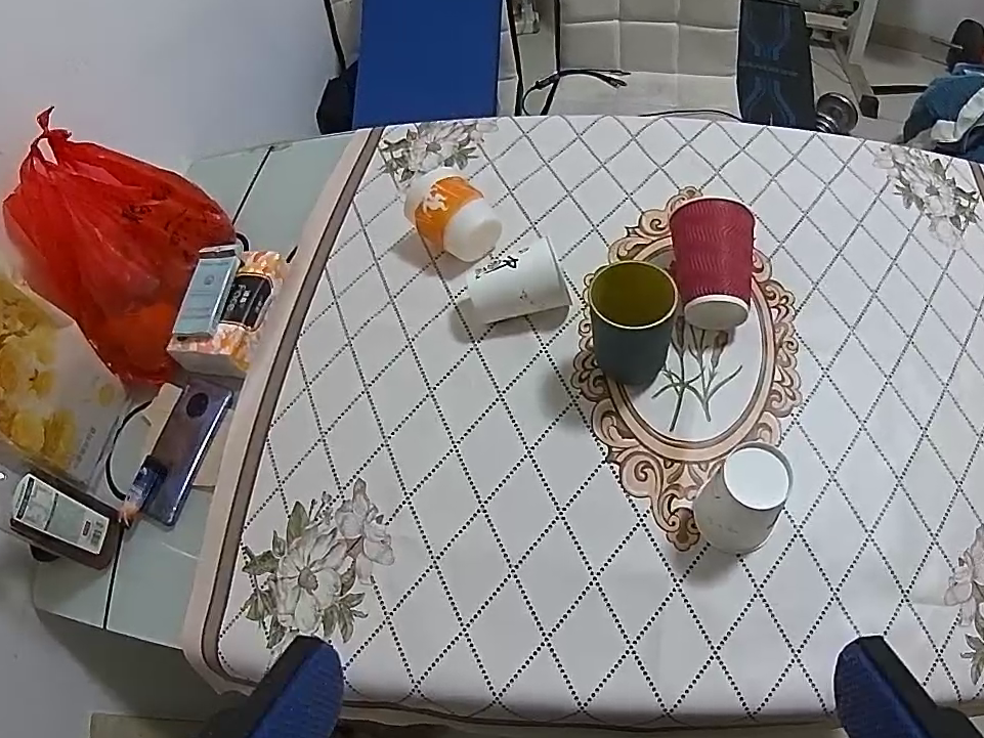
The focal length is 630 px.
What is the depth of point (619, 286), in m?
0.501
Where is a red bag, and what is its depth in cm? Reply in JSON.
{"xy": [105, 236], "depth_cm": 48.6}
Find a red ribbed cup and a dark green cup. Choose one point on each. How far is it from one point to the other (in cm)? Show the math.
Red ribbed cup: pixel (715, 262), depth ≈ 54.1 cm
Dark green cup: pixel (633, 323), depth ≈ 51.8 cm
Offset in the image plane ≈ 10.1 cm
Depth offset = 54.1 − 51.8 = 2.3 cm
Straight-line distance = √(offset in the image plane² + depth offset²) = √(10.1² + 2.3²) = 10.4 cm
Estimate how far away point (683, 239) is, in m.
0.558
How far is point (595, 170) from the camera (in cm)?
67.5
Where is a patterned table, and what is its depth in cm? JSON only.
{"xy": [479, 482], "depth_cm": 53.5}
